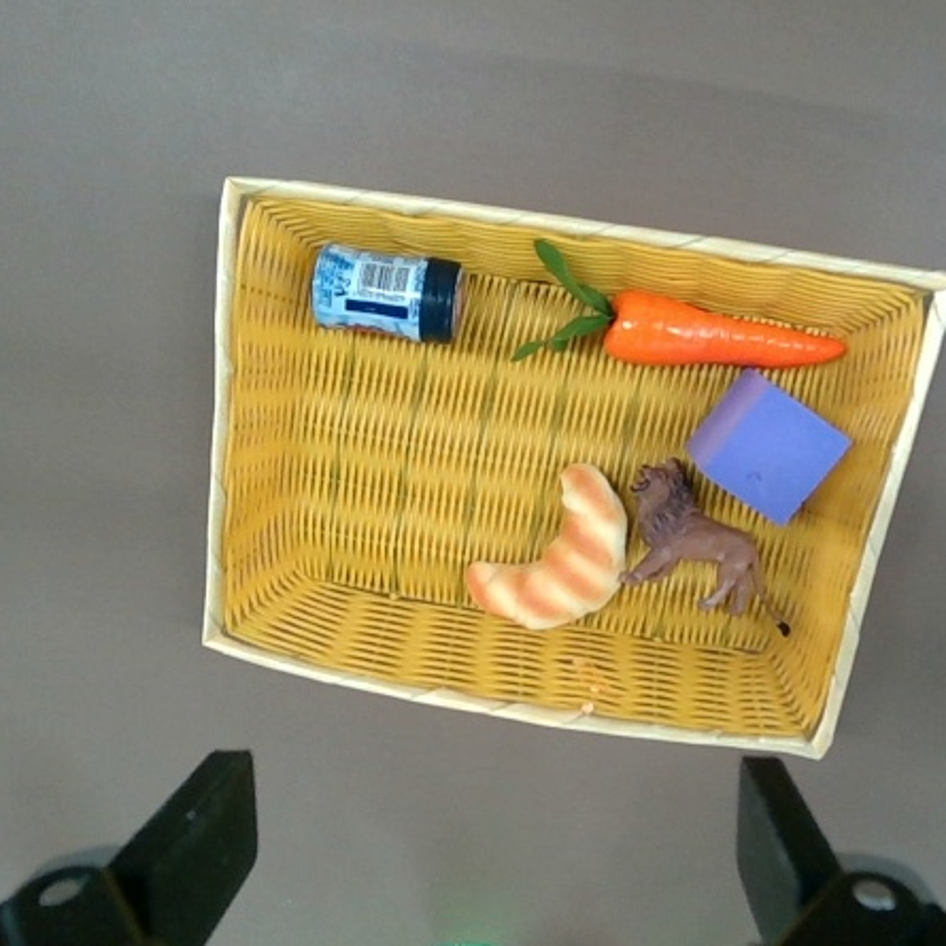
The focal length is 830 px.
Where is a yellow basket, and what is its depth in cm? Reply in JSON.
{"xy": [281, 560], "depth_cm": 54.1}
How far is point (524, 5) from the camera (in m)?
0.460
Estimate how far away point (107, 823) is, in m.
0.614
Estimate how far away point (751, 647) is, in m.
0.542
